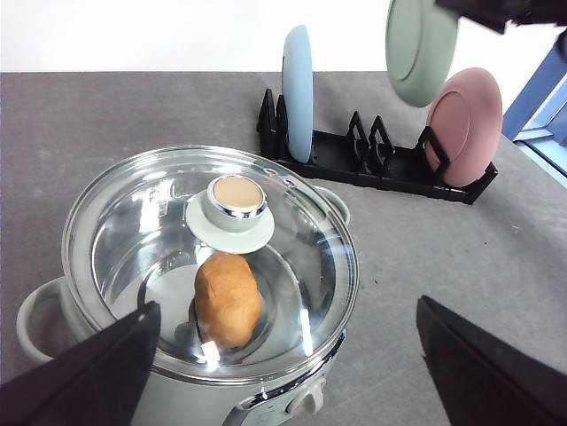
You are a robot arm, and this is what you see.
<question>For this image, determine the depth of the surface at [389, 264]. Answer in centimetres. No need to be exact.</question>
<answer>59 cm</answer>
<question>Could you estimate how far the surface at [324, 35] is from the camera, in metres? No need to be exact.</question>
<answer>0.90 m</answer>
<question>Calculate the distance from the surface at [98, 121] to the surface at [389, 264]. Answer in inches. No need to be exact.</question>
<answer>19 in</answer>
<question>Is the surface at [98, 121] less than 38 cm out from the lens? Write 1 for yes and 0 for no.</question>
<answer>0</answer>
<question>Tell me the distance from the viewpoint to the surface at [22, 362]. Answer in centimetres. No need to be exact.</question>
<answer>36 cm</answer>
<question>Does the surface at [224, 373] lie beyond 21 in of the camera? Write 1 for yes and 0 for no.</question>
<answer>0</answer>
